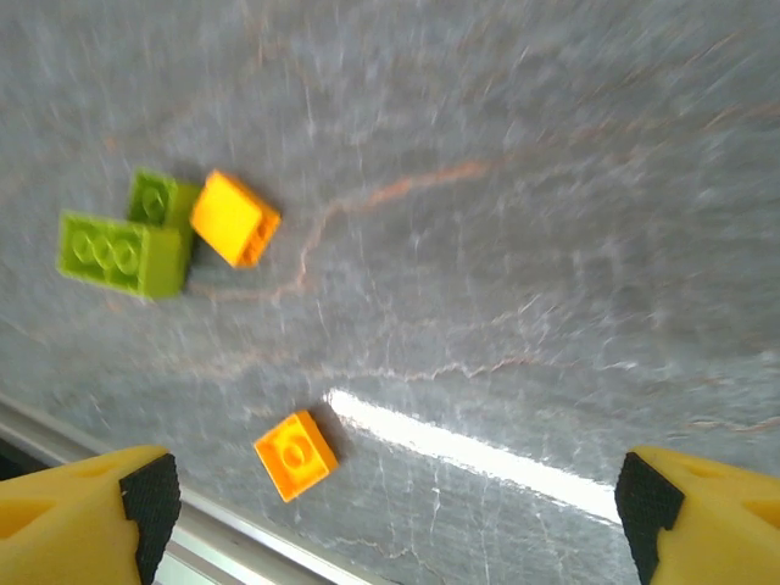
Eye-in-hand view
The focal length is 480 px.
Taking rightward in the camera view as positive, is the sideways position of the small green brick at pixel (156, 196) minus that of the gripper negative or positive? negative
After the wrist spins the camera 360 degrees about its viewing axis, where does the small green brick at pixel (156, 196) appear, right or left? left
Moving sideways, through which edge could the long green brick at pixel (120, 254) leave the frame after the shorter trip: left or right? left
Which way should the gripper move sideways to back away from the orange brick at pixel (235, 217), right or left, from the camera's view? right
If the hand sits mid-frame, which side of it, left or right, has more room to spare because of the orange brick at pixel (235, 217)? right
